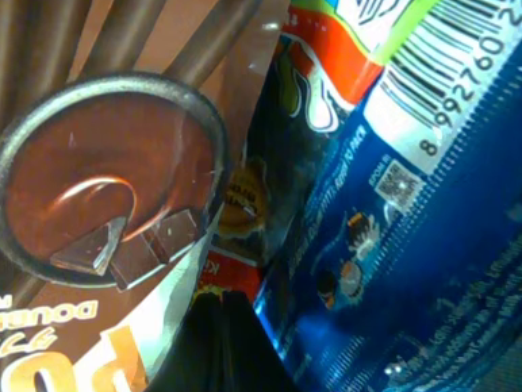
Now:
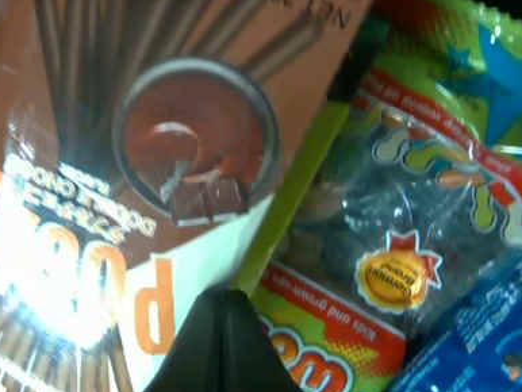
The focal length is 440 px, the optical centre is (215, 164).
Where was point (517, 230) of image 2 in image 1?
[319, 106]
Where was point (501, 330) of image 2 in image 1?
[314, 246]
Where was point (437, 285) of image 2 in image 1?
[268, 197]
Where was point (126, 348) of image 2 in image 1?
out of view
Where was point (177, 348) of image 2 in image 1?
on the gripper
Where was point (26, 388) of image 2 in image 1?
out of view
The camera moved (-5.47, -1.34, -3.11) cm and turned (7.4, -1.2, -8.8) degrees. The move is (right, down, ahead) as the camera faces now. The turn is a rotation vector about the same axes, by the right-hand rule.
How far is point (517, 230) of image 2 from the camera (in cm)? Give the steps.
Same point in image 1: (319, 106)
Lens distortion: small
With the camera's turn undone = (319, 106) rotated by (-7.4, 1.2, 8.8) degrees = (331, 180)
Shift in x = 331 − 517 = -186 px
Pixels from centre = 331 − 215 = 116 px
Depth = (focal length × move right − pixels from centre × move ahead) ÷ shift = (440 × (-5.47) − 116 × (-3.11)) ÷ (-186) = (-2406.8 − (-360.76)) ÷ (-186) = -2046.04 ÷ (-186) = 11.0 cm
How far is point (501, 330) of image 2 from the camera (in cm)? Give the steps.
Same point in image 1: (314, 246)
Lens distortion: small
With the camera's turn undone = (314, 246) rotated by (-7.4, 1.2, 8.8) degrees = (309, 323)
Shift in x = 309 − 501 = -192 px
Pixels from centre = 309 − 215 = 94 px
Depth = (focal length × move right − pixels from centre × move ahead) ÷ shift = (440 × (-5.47) − 94 × (-3.11)) ÷ (-192) = (-2406.8 − (-292.34)) ÷ (-192) = -2114.46 ÷ (-192) = 11.0 cm
